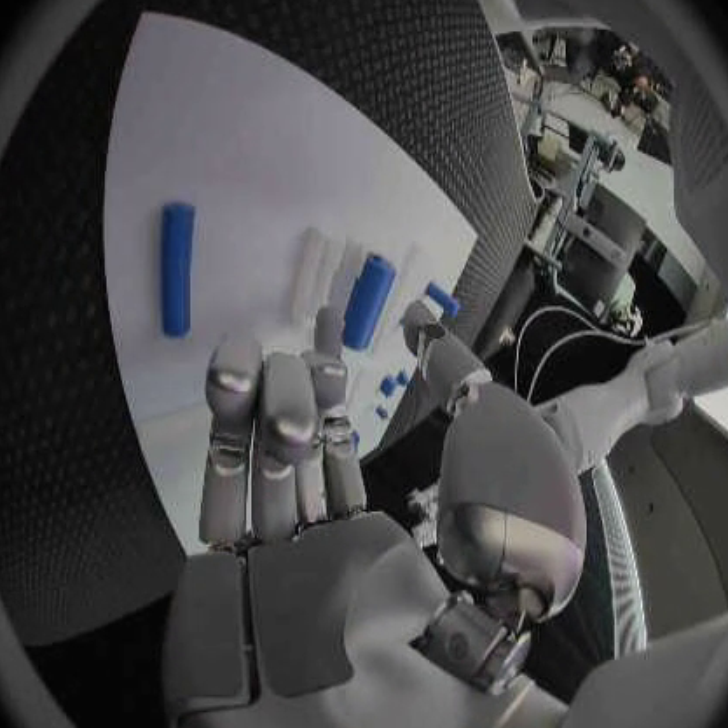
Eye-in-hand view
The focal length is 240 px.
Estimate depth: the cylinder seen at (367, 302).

6.6 in.

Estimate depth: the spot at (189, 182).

3.0 in.

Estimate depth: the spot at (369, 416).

14.2 in.

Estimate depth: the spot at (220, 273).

4.3 in.

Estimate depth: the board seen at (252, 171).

3.7 in.

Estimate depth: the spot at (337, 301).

7.2 in.

